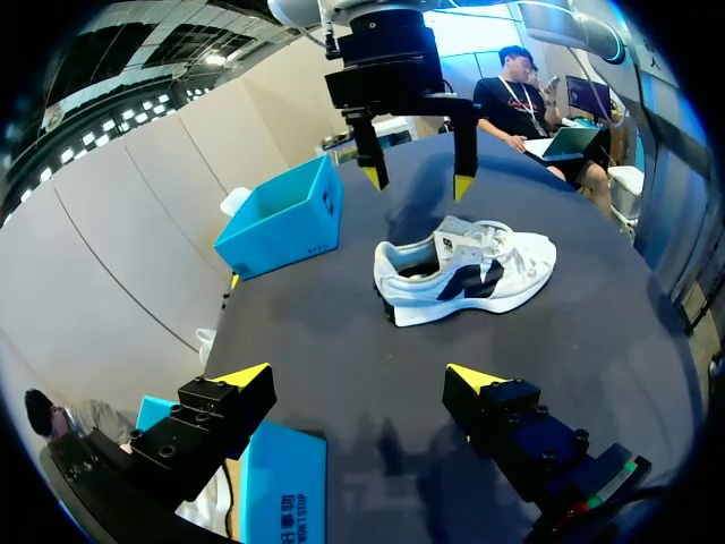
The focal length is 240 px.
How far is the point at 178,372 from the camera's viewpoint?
3.788 feet

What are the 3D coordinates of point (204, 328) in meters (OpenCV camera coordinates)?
(-1.224, 0.397, 1.565)

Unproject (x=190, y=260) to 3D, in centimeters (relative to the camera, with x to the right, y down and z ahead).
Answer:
(-141.2, -14.5, 163.1)

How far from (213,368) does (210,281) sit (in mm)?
1703

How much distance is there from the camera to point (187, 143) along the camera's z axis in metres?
1.669

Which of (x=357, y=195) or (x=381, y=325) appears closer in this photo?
(x=381, y=325)

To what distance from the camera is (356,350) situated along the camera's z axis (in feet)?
1.165

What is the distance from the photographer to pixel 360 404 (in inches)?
11.52

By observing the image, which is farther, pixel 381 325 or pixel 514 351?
pixel 381 325

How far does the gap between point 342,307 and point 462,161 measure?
0.312 metres

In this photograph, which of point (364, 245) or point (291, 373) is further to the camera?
point (364, 245)

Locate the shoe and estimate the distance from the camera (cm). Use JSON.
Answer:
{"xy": [465, 272], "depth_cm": 28.2}

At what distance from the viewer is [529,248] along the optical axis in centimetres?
27.6

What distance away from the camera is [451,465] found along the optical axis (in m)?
0.196

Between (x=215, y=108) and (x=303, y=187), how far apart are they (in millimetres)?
2188

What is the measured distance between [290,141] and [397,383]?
276.8 cm

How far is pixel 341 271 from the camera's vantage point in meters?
0.496

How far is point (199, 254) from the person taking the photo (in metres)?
1.759
